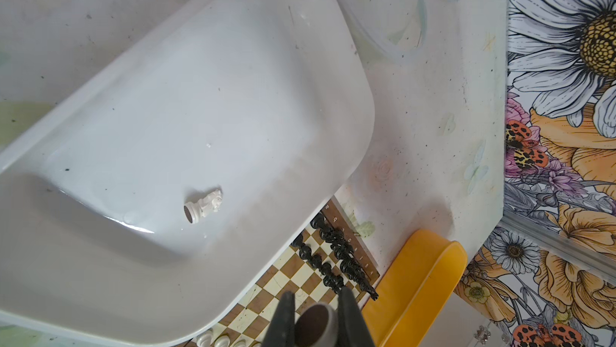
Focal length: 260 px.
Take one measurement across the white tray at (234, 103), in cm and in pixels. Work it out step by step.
Physical span ≈ 16.5 cm
Edges: (93, 78), (254, 281)
Apparent span = √((254 − 93)² + (281 − 78)²) = 259 px
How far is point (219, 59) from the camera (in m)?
0.199
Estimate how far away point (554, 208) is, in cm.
67.7
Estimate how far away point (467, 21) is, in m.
0.368
